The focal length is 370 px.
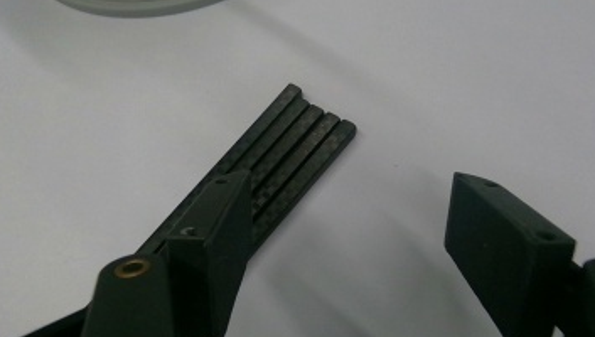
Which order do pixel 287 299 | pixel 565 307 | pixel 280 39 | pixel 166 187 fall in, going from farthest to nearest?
pixel 280 39
pixel 166 187
pixel 287 299
pixel 565 307

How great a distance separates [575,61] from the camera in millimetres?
144

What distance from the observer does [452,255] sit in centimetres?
9.9

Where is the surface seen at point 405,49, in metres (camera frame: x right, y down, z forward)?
(0.046, -0.051, 0.154)

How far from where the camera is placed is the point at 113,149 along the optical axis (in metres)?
0.14

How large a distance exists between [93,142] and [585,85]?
194 millimetres

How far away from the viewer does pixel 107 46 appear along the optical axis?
0.17 m

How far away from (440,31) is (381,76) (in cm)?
3.7

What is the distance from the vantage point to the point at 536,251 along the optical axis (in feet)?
0.20

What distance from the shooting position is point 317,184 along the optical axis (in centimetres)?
13.0

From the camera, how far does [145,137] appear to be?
0.14 meters

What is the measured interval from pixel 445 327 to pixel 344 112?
82mm

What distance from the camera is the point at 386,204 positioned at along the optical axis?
0.12m

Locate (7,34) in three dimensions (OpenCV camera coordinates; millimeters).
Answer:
(-135, -63, 177)

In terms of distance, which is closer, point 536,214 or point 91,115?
point 536,214

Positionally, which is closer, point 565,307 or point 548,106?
point 565,307

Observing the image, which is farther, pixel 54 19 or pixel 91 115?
pixel 54 19

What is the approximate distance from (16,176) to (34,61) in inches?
2.28

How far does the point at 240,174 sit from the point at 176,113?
69 mm

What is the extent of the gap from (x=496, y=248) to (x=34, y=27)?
0.694 feet

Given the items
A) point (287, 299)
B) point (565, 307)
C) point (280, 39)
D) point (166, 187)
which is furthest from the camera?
point (280, 39)

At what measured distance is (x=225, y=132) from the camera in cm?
14.3

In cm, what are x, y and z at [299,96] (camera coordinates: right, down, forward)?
(0.1, -2.8, 14.3)
